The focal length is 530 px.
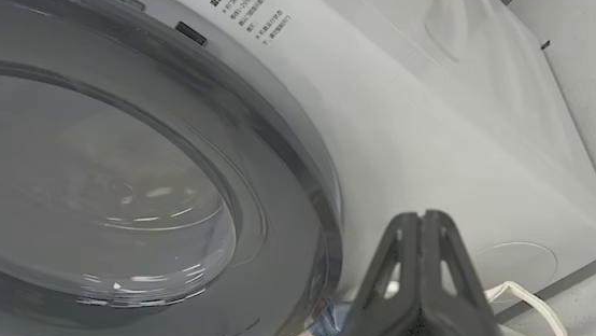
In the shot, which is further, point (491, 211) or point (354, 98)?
point (491, 211)

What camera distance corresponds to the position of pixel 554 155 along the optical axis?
1.644 feet

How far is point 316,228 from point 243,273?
135 mm

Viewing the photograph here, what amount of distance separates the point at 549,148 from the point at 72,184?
1.516ft

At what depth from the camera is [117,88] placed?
39.2 centimetres

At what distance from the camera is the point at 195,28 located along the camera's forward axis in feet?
1.262

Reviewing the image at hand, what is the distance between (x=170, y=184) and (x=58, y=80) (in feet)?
0.514

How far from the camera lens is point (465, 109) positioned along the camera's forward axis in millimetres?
415

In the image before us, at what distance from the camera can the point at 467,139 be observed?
1.401 ft

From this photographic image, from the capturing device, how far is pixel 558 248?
1.674ft

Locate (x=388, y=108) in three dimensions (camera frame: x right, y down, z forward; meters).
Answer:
(0.071, -0.047, 0.415)

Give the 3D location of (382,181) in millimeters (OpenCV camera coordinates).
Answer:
(75, 12, 470)

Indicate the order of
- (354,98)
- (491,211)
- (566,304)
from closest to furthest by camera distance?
(354,98)
(491,211)
(566,304)

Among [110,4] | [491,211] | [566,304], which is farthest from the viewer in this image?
[566,304]

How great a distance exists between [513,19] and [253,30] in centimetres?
53.5

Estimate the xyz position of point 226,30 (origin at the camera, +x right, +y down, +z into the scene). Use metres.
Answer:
(-0.048, -0.096, 0.387)

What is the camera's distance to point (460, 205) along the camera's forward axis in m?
0.480

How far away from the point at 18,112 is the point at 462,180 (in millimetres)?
364

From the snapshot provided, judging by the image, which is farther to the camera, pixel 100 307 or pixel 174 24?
pixel 100 307

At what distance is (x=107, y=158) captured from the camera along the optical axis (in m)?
0.515

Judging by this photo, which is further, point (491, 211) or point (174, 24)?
point (491, 211)

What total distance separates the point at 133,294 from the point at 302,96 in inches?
13.16

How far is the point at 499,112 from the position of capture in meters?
0.465
